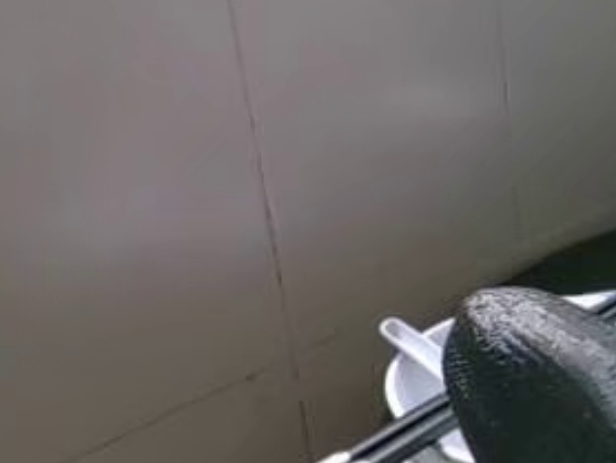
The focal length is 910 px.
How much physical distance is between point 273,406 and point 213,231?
0.114 m

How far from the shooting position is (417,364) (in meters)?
0.378

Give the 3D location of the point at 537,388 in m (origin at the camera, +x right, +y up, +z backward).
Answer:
(0.021, -0.015, -0.087)

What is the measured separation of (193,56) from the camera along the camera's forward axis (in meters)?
0.442

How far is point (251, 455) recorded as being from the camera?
1.671 ft

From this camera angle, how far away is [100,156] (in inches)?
16.38

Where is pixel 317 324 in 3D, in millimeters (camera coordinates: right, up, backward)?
(4, -54, -523)

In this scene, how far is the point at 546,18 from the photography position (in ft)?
2.004

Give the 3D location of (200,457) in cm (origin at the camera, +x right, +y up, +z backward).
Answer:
(-5.9, -12.4, -48.6)

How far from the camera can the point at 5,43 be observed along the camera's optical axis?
1.238ft

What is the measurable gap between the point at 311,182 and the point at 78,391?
0.563ft

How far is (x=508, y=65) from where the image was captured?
0.594 meters

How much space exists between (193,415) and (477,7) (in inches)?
11.83

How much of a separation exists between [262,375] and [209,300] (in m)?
0.061

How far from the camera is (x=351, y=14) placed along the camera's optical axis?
503mm

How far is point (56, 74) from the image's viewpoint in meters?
0.395

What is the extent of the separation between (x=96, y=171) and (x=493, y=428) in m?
0.345
